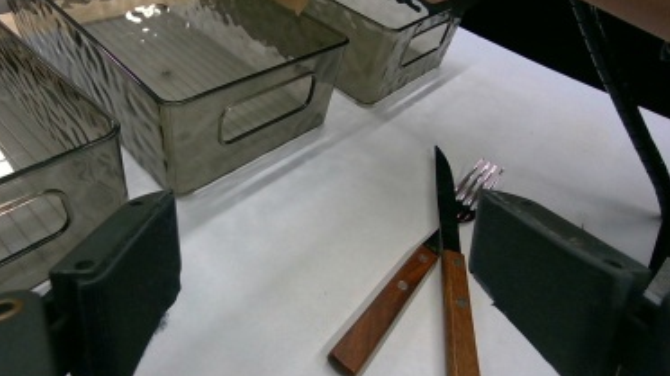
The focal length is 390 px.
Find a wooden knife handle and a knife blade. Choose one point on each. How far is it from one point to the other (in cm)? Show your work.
Wooden knife handle: pixel (352, 351), depth ~ 19.4 cm
Knife blade: pixel (463, 373), depth ~ 19.4 cm
Difference in the image plane ~ 5.7 cm
Depth difference = 19.4 - 19.4 = 0.0 cm
Distance = sqrt(difference in the image plane**2 + depth difference**2) = sqrt(5.7**2 + 0.0**2) = 5.7 cm
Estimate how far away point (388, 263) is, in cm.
24.6
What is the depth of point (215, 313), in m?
0.207
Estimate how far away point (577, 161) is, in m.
0.362
